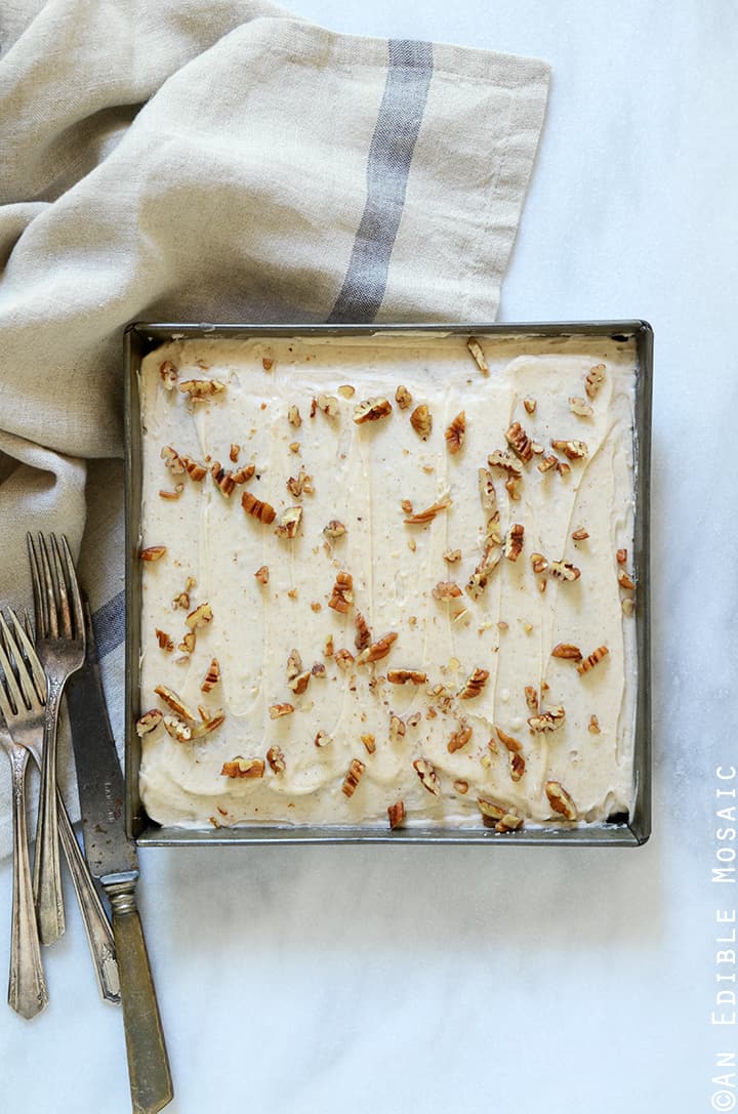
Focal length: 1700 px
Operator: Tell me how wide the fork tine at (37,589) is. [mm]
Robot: about 3 millimetres
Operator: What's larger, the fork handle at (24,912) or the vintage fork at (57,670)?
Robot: the vintage fork
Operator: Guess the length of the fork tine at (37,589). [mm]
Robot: about 48 millimetres
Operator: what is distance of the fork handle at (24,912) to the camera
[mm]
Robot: about 781 millimetres
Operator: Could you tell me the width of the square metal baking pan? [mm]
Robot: about 247 millimetres
